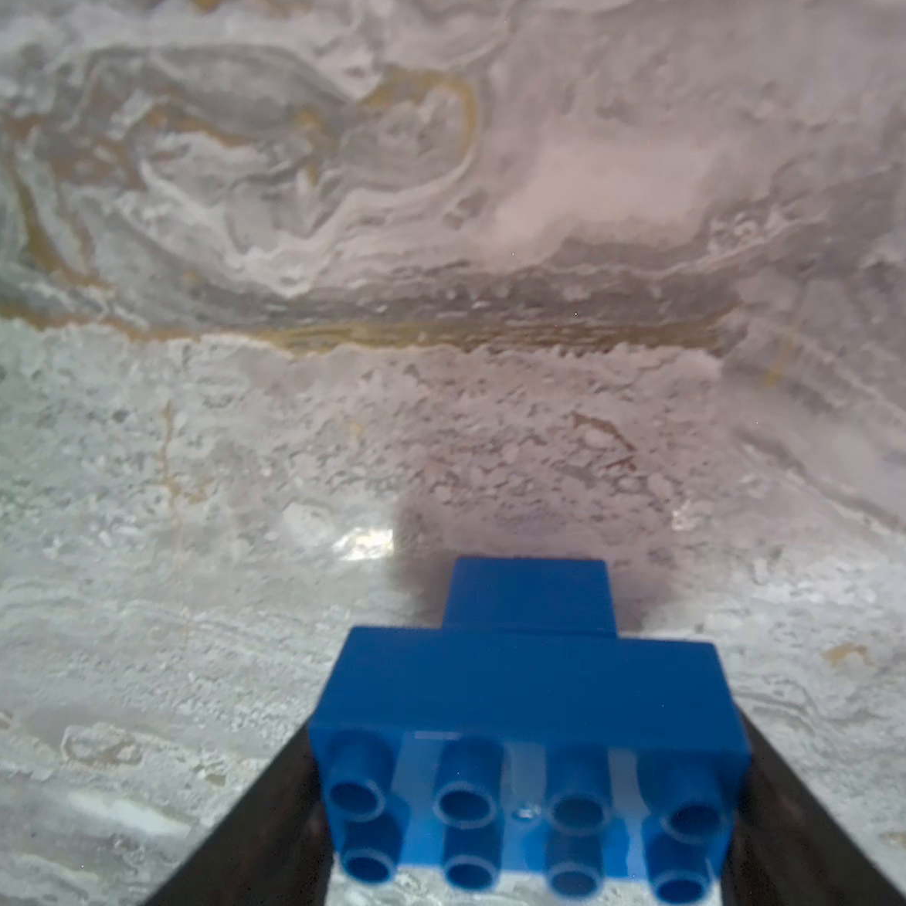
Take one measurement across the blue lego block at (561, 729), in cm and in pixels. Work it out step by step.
Physical span ≈ 6.4 cm
Endpoints: (311, 717), (745, 738)
Span in the image = sqrt((745 - 311)^2 + (738 - 717)^2) = 435 px
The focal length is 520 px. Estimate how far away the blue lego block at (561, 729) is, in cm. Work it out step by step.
Depth = focal length * physical span / span in the image = 520 * 6.4 / 435 = 7.7 cm
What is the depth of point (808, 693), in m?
0.121
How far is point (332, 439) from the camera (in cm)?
10.0
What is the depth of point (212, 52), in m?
0.076
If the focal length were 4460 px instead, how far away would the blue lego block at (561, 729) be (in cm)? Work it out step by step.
Depth = focal length * physical span / span in the image = 4460 * 6.4 / 435 = 65.6 cm
